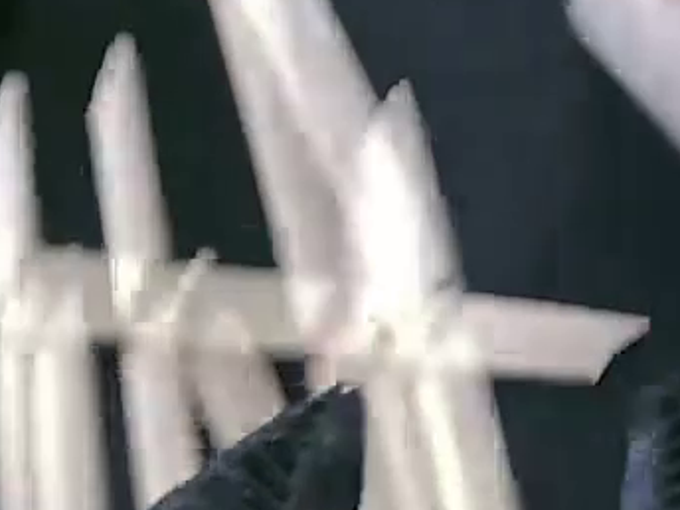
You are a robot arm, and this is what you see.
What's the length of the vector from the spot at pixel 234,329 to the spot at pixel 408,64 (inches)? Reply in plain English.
Straight-line distance, the spot at pixel 234,329 to the spot at pixel 408,64: 2.9 in.
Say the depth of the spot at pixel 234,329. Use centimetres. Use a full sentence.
The spot at pixel 234,329 lies at roughly 20.3 cm from the camera.
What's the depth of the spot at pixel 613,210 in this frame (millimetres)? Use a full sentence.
The camera sees the spot at pixel 613,210 at a depth of 200 mm.
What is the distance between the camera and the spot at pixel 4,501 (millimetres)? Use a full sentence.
The range from the camera to the spot at pixel 4,501 is 195 mm.
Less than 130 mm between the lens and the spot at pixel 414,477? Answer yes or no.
No.
